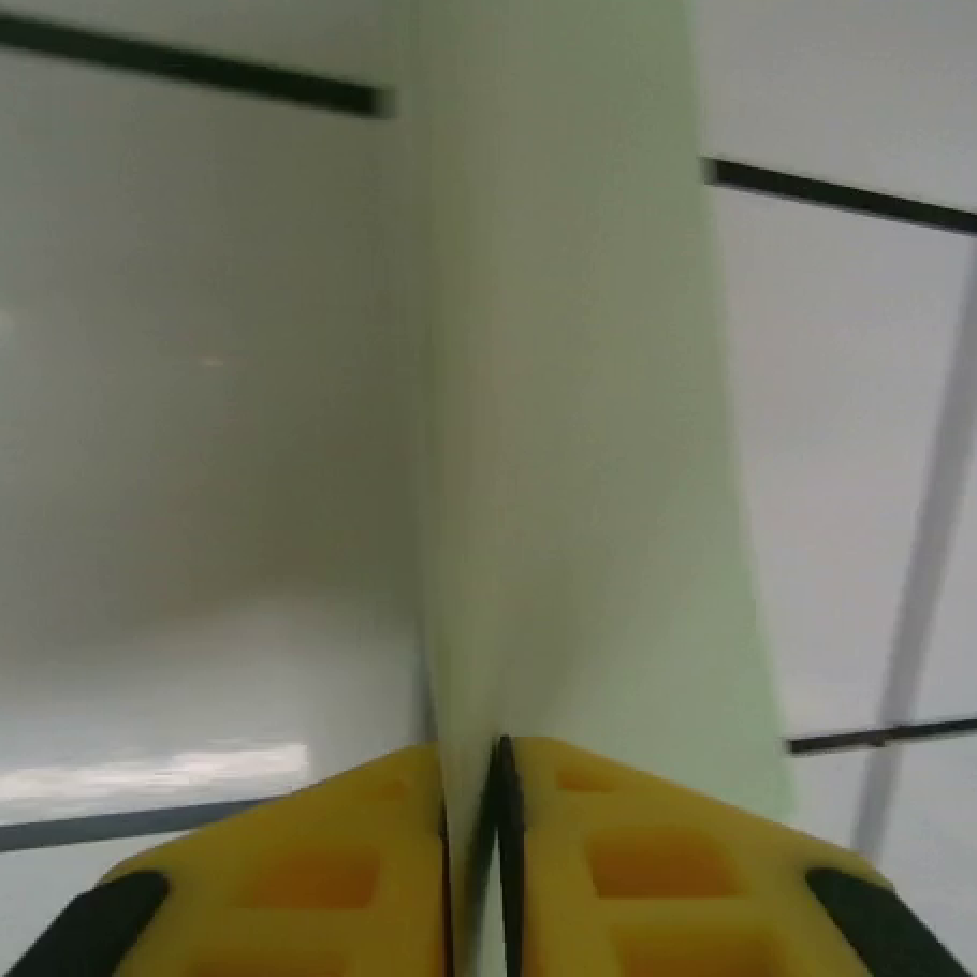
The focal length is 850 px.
Give the up/down error between the gripper's forward axis and the white tile @ (842, 299), measured in the wrist camera view. Up 3.4 cm.
please estimate depth for the white tile @ (842, 299) 14.4 cm.
Compute the lateral displacement of the white tile @ (842, 299) from the center of the fingertips. Right 6.2 cm.
